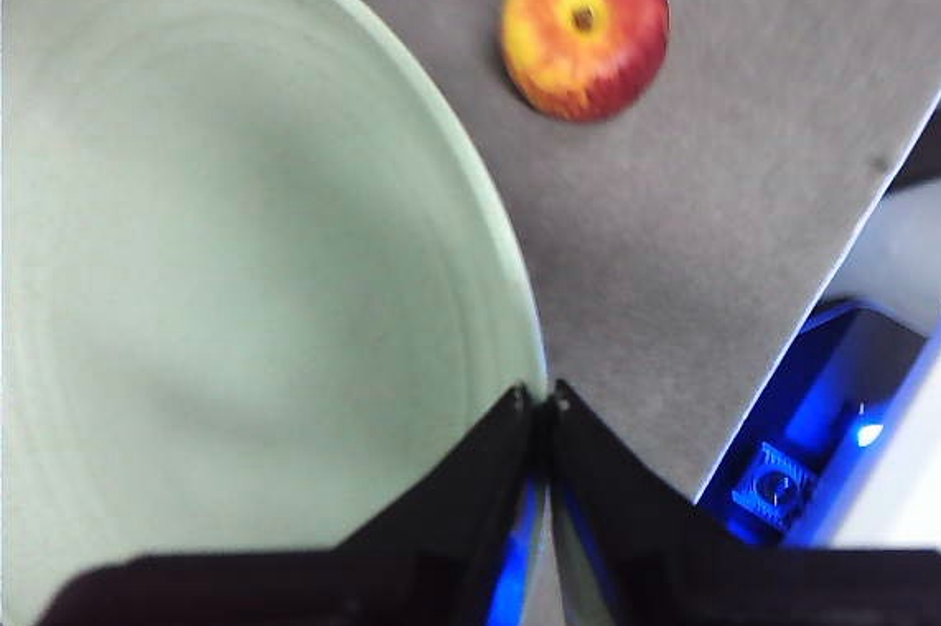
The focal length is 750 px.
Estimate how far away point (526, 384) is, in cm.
12.6
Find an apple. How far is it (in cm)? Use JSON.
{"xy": [584, 10], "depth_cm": 31.2}
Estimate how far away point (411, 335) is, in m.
0.165
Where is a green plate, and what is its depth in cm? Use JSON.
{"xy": [269, 303], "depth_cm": 18.4}
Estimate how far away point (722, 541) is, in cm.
7.9
